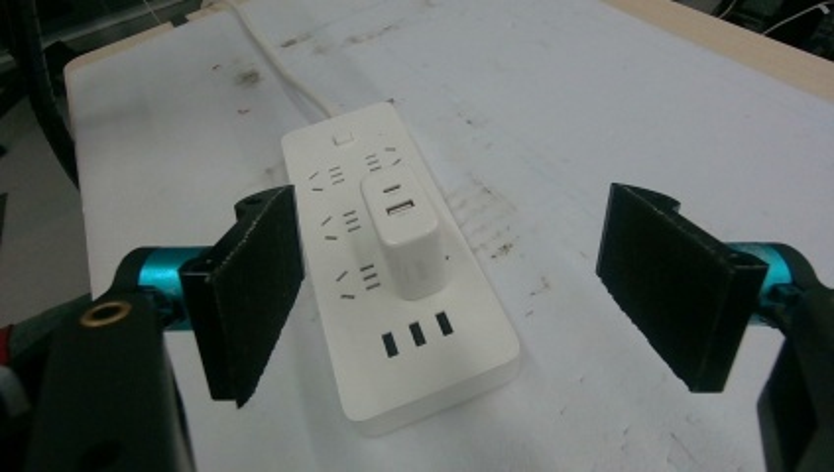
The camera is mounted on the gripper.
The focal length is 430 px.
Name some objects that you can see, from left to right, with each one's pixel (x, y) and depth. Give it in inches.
white USB charger: [408, 227]; 7.3 in
white power strip: [416, 329]; 8.2 in

